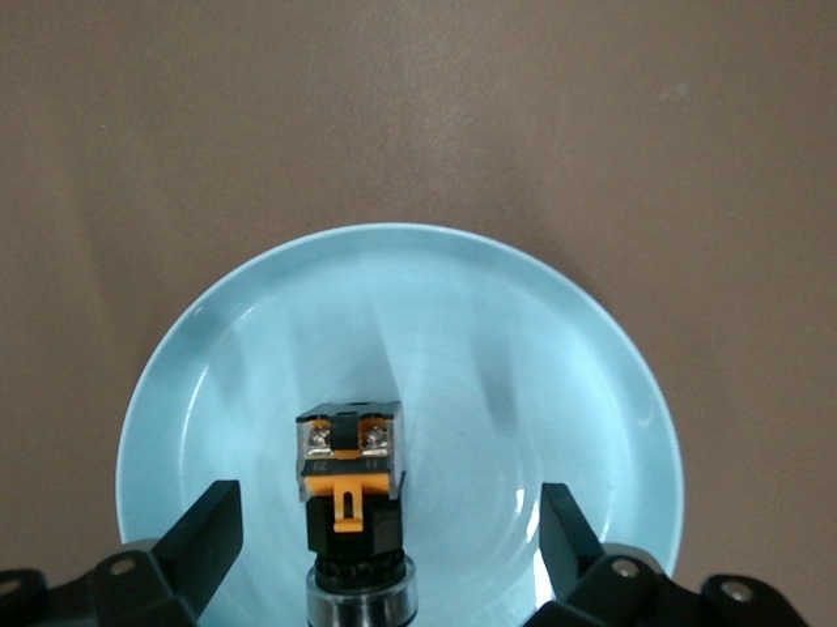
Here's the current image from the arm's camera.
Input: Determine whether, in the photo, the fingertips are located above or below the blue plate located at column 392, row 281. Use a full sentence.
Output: In the photo, the fingertips are below the blue plate located at column 392, row 281.
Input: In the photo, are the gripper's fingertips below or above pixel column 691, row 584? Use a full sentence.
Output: The gripper's fingertips appear above pixel column 691, row 584 in the photo.
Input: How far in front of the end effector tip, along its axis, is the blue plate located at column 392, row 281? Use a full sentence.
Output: The axial distance from the jaws to the blue plate located at column 392, row 281 is 1.4 centimetres.
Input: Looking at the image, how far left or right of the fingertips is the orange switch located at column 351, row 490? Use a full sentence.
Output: Measured sideways from the fingers, the position of the orange switch located at column 351, row 490 is 1.0 centimetres left.
